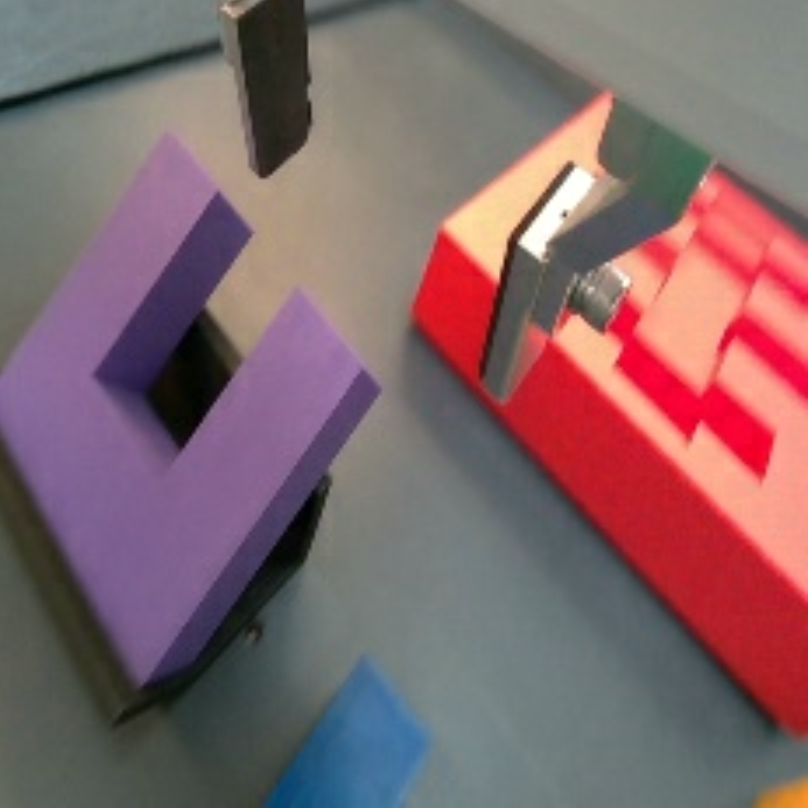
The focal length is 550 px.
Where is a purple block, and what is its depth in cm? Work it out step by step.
Location: (159, 540)
Edge pixels: (32, 326), (297, 509)
Size in the image = √((297 − 32)² + (509 − 326)²) = 322 px
Physical size ≈ 10.6 cm
Distance = focal length × physical size ÷ size in the image = 550 × 10.6 ÷ 322 = 18.1 cm
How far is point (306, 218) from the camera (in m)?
0.334
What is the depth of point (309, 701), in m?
0.200
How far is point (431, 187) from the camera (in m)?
0.385
